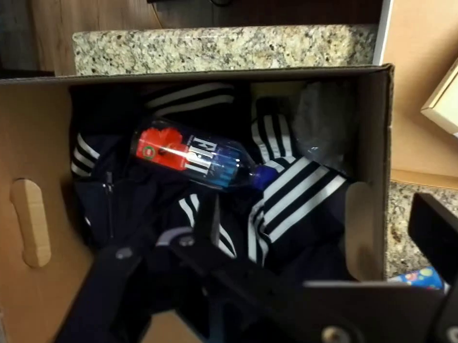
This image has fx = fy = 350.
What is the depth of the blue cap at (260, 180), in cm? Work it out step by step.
True size ≈ 3.0 cm
Edges: (256, 188), (268, 167)
Size in the image = √((268 − 256)² + (188 − 167)²) = 24 px
Distance from the camera = focal length × true size ÷ size in the image = 350 × 3.0 ÷ 24 = 43.8 cm
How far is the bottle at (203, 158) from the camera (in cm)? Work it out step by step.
True size ≈ 5.9 cm
Edges: (196, 182), (212, 135)
Size in the image = √((212 − 196)² + (182 − 135)²) = 50 px
Distance from the camera = focal length × true size ÷ size in the image = 350 × 5.9 ÷ 50 = 41.3 cm
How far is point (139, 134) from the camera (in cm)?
42.7
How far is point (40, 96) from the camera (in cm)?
43.5
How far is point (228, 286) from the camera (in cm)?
8.8
